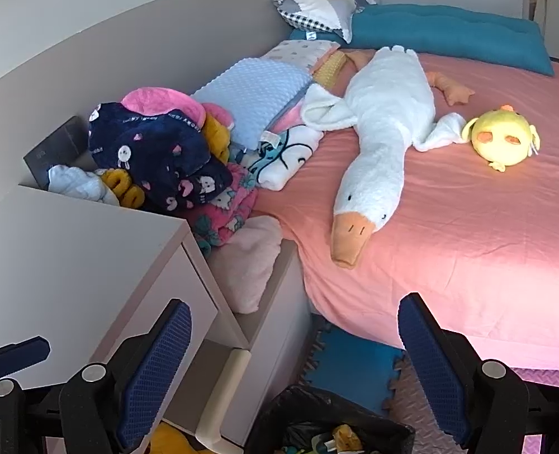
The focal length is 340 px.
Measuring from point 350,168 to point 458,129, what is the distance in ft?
1.322

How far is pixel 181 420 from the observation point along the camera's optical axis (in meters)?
0.530

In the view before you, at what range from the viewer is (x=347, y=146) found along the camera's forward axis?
0.909 metres

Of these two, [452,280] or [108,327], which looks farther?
[452,280]

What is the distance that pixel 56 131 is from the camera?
63.3 cm

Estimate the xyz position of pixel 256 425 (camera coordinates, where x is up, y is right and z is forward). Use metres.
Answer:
(-0.451, -0.057, 0.686)

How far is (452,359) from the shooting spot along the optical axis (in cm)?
8.2

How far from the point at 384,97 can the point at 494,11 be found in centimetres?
212.3

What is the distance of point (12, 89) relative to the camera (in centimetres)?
50.2

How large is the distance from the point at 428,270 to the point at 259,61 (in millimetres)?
830

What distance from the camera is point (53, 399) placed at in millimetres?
70

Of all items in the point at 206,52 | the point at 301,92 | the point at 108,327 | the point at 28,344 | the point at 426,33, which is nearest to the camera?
the point at 28,344

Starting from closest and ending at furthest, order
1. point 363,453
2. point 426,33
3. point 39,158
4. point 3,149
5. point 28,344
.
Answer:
point 28,344 < point 3,149 < point 39,158 < point 363,453 < point 426,33

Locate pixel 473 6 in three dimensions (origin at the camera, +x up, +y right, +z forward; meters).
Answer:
(1.669, 1.467, 1.896)

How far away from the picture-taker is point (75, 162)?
701 millimetres

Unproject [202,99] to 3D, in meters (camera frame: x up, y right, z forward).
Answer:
(0.344, -0.212, 0.874)

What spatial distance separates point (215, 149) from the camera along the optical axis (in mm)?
713

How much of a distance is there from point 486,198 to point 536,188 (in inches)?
6.61

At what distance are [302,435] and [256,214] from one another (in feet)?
1.953

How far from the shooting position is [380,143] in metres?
0.762

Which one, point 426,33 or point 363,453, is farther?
point 426,33

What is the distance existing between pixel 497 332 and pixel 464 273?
229 mm

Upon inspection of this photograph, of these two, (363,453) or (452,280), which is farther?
(363,453)
